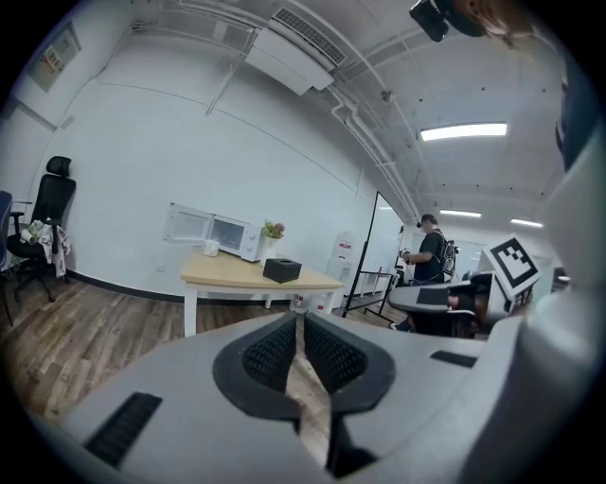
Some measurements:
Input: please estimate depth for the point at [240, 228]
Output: That's 0.97 m.
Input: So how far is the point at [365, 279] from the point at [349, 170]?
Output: Close to 2.46 m.
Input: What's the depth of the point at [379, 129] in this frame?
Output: That's 2.17 m.
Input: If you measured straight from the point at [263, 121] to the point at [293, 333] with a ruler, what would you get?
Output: Estimated: 2.13 m.
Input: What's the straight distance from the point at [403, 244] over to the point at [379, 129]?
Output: Roughly 4.08 m.
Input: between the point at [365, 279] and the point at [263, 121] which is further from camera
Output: My answer is the point at [365, 279].
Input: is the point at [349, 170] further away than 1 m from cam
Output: yes
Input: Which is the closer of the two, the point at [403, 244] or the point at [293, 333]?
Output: The point at [293, 333] is the nearer one.
